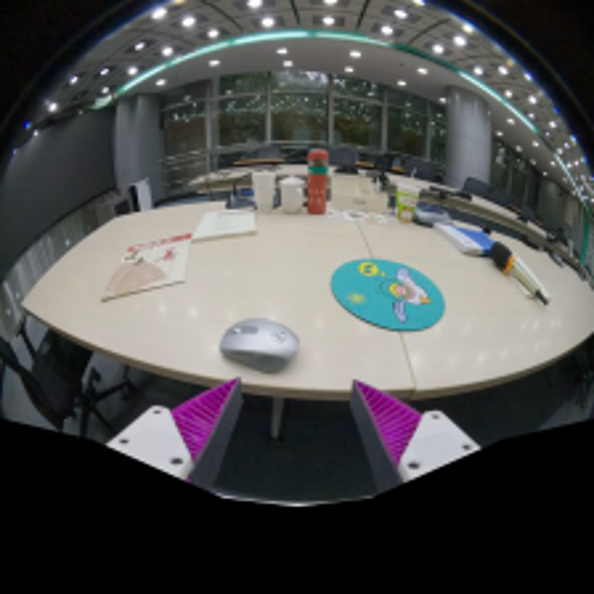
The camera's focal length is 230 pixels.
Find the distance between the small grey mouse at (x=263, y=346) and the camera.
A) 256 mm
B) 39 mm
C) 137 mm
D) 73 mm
A
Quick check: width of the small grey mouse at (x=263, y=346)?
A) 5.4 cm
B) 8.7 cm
A
